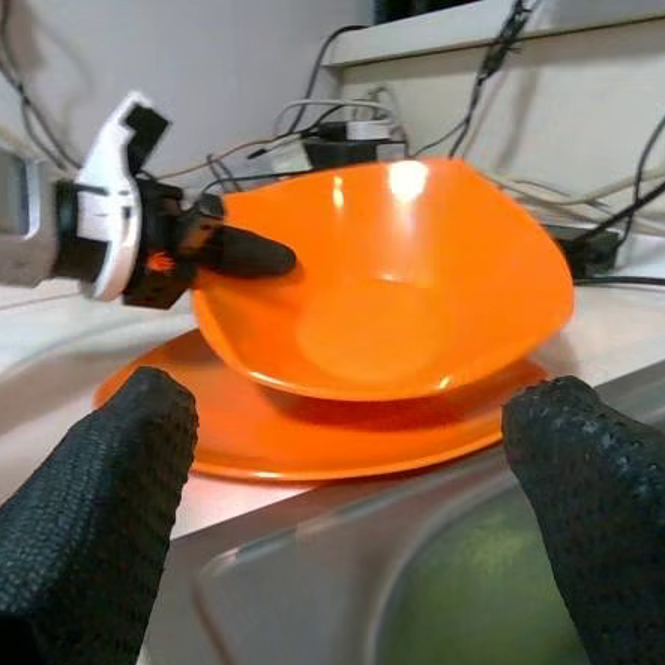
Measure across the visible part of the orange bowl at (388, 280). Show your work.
Physical size ≈ 18.7 cm
Opposite edges: (193, 305), (563, 259)
Apparent size = √((563 - 193)² + (305 - 259)²) = 373 px
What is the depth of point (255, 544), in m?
0.224
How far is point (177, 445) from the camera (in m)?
0.091
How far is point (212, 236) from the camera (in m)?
0.315
